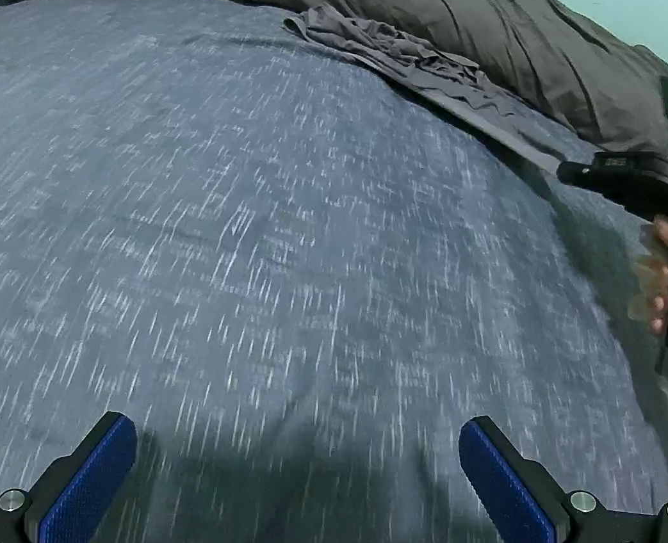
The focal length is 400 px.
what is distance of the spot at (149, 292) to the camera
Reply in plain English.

In this image, the depth of the spot at (149, 292) is roughly 0.152 meters.

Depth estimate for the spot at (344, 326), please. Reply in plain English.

Along the camera's viewing axis, the spot at (344, 326) is 0.172 meters out.

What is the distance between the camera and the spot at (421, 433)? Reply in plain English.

The picture puts the spot at (421, 433) at a depth of 0.152 meters.

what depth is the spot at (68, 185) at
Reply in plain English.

In camera coordinates, the spot at (68, 185) has a depth of 0.173 meters.

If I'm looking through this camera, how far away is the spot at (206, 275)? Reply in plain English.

In camera coordinates, the spot at (206, 275) has a depth of 0.166 meters.

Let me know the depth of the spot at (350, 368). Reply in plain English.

In this image, the depth of the spot at (350, 368) is roughly 0.160 meters.

